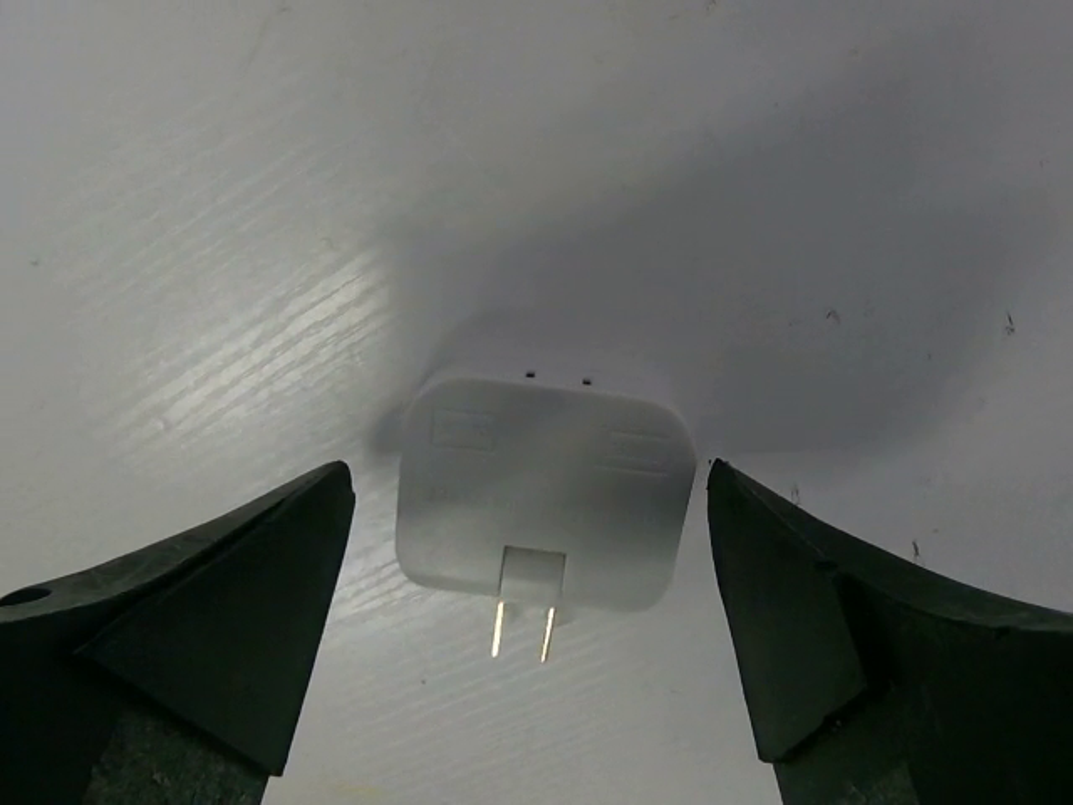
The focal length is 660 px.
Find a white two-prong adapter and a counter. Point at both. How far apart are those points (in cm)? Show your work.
White two-prong adapter: at (545, 503), depth ≈ 14.7 cm
Counter: at (202, 202), depth ≈ 14.4 cm
Offset across the image ≈ 10.1 cm
Depth offset = 14.7 − 14.4 = 0.3 cm
Distance = √(offset across the image² + depth offset²) = √(10.1² + 0.3²) = 10.1 cm
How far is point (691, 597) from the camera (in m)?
0.17
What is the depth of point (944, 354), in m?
0.15
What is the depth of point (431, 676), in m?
0.18
